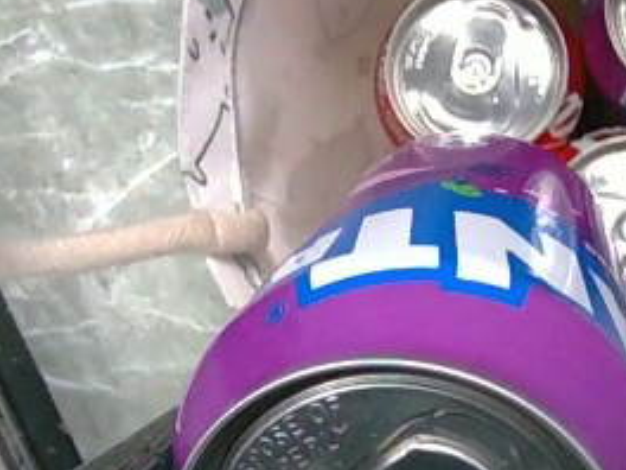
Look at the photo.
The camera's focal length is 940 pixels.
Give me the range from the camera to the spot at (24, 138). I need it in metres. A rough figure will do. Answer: The camera is 0.43m from the spot at (24, 138).
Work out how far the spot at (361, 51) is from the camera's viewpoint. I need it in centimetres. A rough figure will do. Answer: I'd estimate 34cm.
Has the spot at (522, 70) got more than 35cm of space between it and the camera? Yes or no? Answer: No.
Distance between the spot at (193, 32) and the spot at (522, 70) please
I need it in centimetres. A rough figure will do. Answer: About 9cm, straight-line.
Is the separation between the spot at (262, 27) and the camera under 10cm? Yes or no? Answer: No.
